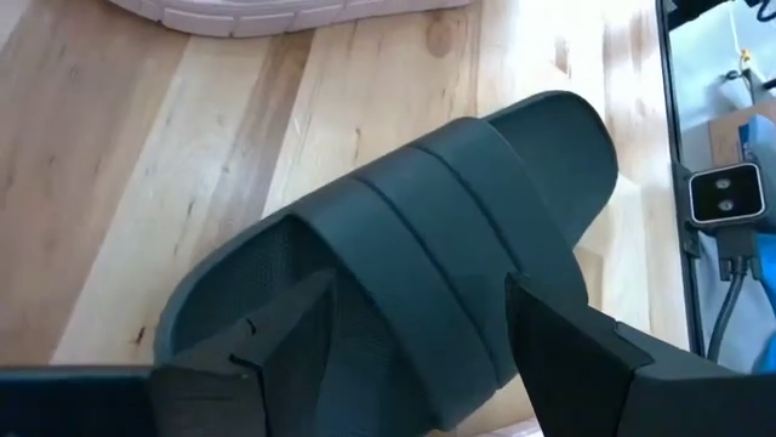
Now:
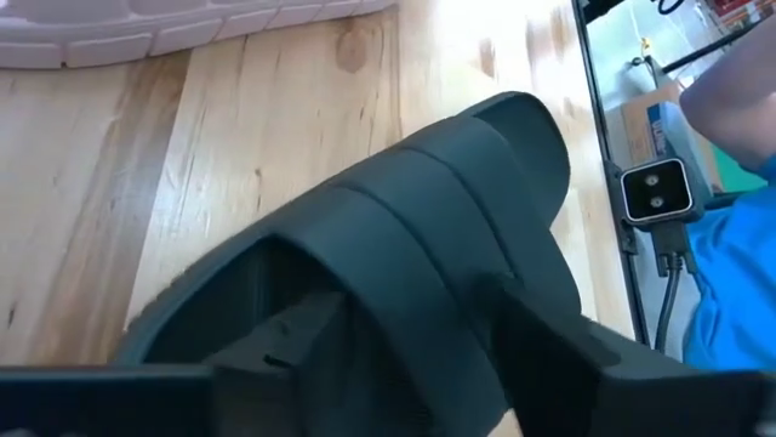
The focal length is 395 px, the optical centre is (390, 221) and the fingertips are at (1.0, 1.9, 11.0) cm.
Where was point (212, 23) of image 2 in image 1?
[335, 8]
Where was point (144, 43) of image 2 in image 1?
[287, 20]
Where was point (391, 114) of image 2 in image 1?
[468, 96]
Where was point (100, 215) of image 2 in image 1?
[245, 152]
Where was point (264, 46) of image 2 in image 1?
[371, 30]
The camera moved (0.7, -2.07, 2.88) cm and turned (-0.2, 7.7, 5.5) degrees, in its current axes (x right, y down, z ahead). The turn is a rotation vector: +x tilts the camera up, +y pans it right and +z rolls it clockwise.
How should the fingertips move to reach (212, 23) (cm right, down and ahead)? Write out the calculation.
Same point in image 1: (335, 8)
Lens distortion: small
Without the rotation = (335, 8) rotated by (0.2, -7.7, -5.5) degrees = (258, 8)
Disparity in x = 258 - 212 = 46 px
Pixels from centre = 258 - 390 = -132 px
Depth = (focal length * move right - pixels from centre * move ahead) / disparity = (395 * 0.7 - (-132) * 2.88) / 46 = (276.5 - (-380.16)) / 46 = 656.66 / 46 = 14.3 cm
Right of the camera = (x - centre x) * depth / focal length = (212 - 390) * 14.3 / 395 = -6.4 cm
Down from the camera = (y - centre y) * depth / focal length = (23 - 221) * 14.3 / 395 = -7.2 cm
Offset = (right, down, depth) - fingertips = (-6.4, -7.2, 14.3) - (1.0, 1.9, 11.0) = (-7.4, -9.1, 3.3) cm
If I closed now, would that point be between the fingertips? no
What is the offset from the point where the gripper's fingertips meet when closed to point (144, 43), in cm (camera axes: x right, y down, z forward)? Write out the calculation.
Same point in image 1: (287, 20)
Lens distortion: small
Without the rotation = (287, 20) rotated by (0.2, -7.7, -5.5) degrees = (207, 22)
Disparity in x = 207 - 144 = 63 px
Pixels from centre = 207 - 390 = -183 px
Depth = (focal length * move right - pixels from centre * move ahead) / disparity = (395 * 0.7 - (-183) * 2.88) / 63 = (276.5 - (-527.04)) / 63 = 803.54 / 63 = 12.8 cm
Right of the camera = (x - centre x) * depth / focal length = (144 - 390) * 12.8 / 395 = -8.0 cm
Down from the camera = (y - centre y) * depth / focal length = (43 - 221) * 12.8 / 395 = -5.8 cm
Offset = (right, down, depth) - fingertips = (-8.0, -5.8, 12.8) - (1.0, 1.9, 11.0) = (-9.0, -7.7, 1.8) cm
If I closed now, would that point be between the fingertips? no
